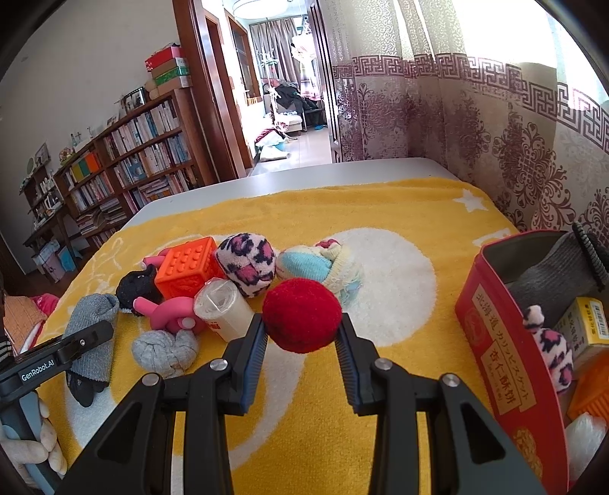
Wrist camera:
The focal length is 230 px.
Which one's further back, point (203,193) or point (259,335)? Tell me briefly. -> Point (203,193) is the more distant one.
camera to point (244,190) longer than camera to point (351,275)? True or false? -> true
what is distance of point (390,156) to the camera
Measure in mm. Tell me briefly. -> Point (390,156) sits about 483 mm away.
